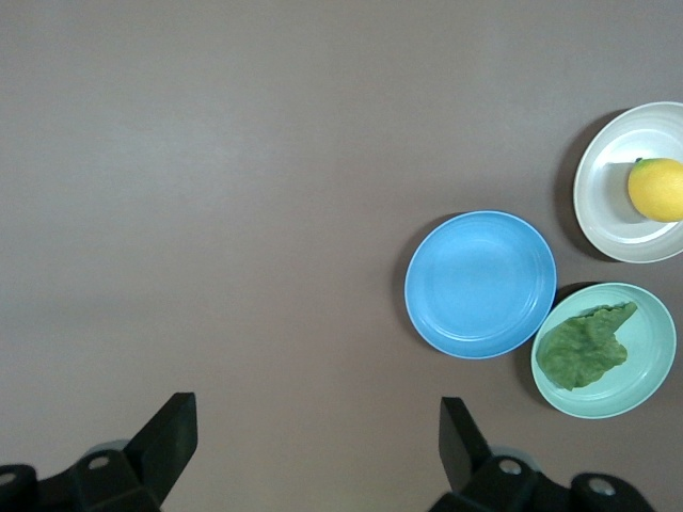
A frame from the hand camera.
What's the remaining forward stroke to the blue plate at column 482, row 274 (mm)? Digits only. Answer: 384
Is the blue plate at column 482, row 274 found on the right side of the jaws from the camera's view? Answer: yes
